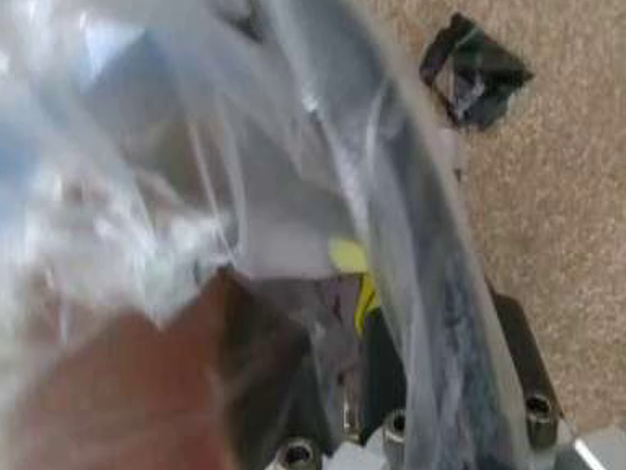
Find the distance between the small black scrap at pixel (476, 67) and pixel (460, 41). (in centimetres) Roughly is fine.
2 cm.
I want to know how far the small black scrap at pixel (476, 67) is from the camera.
(A) 33 cm (B) 19 cm (C) 11 cm
A
Need depth of pixel (450, 101) from the camera.
(A) 6 cm (B) 20 cm (C) 11 cm (D) 34 cm
D
What's the 3D distance pixel (450, 101) to pixel (594, 341)?
(A) 8 cm (B) 14 cm
B
Estimate the distance that separates pixel (535, 190) and pixel (550, 66).
(A) 6 cm (B) 3 cm (C) 2 cm
A
Depth of pixel (535, 69) from the viewer?
(A) 31 cm (B) 69 cm
A
Along the viewing direction, how far away is pixel (594, 341)?
(A) 28 cm (B) 55 cm (C) 14 cm (D) 107 cm
A
Let me know the depth of pixel (550, 66).
(A) 61 cm (B) 31 cm (C) 43 cm
B
